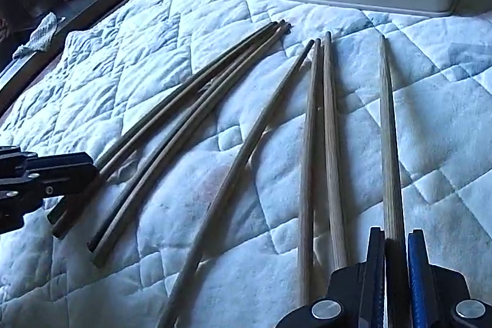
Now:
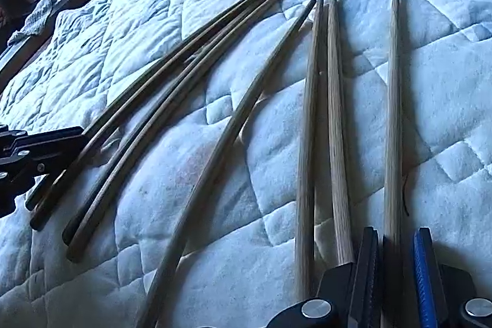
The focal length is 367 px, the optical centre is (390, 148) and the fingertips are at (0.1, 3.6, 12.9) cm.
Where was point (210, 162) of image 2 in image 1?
[224, 184]
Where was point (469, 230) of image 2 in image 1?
[440, 242]
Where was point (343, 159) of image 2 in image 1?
[338, 183]
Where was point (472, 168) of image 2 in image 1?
[444, 192]
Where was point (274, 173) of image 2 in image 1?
[279, 194]
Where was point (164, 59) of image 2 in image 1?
[177, 89]
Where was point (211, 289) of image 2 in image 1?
[226, 288]
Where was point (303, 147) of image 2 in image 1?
[304, 173]
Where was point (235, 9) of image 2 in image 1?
[241, 46]
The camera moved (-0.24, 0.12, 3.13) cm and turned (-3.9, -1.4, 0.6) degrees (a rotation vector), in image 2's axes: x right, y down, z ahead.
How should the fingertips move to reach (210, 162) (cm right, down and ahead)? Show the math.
Same point in image 1: (224, 184)
Lens distortion: significant, but it mostly cancels in the depth
Without the rotation = (224, 184) rotated by (3.9, 1.4, -0.6) degrees = (236, 160)
Parallax in x = 236 − 210 = 26 px
Pixels from centre = 236 − 390 = -154 px
Depth = (focal length × move right − pixels from centre × move ahead) ÷ parallax = (367 × (-0.24) − (-154) × 3.13) ÷ 26 = (-88.08 − (-482.02)) ÷ 26 = 393.94 ÷ 26 = 15.2 cm
Right of the camera ≈ -8.2 cm
Down from the camera ≈ 0.6 cm
Offset = (right, down, depth) − fingertips = (-8.2, 0.6, 15.2) − (0.1, 3.6, 12.9) = (-8.3, -3.0, 2.3) cm
Is that point where the fingertips would close? no
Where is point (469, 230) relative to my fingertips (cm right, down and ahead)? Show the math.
Same point in image 1: (440, 242)
Lens distortion: small
Without the rotation = (440, 242) rotated by (3.9, 1.4, -0.6) degrees = (449, 216)
Parallax in x = 449 − 469 = -20 px
Pixels from centre = 449 − 390 = 59 px
Depth = (focal length × move right − pixels from centre × move ahead) ÷ parallax = (367 × (-0.24) − 59 × 3.13) ÷ (-20) = (-88.08 − 184.67) ÷ (-20) = -272.75 ÷ (-20) = 13.6 cm
Right of the camera = (x − centre x) × depth ÷ focal length = (469 − 390) × 13.6 ÷ 367 = 2.9 cm
Down from the camera = (y − centre y) × depth ÷ focal length = (230 − 148) × 13.6 ÷ 367 = 3.0 cm
Offset = (right, down, depth) − fingertips = (2.9, 3.0, 13.6) − (0.1, 3.6, 12.9) = (2.8, -0.6, 0.7) cm
Is that point where the fingertips would close? maybe
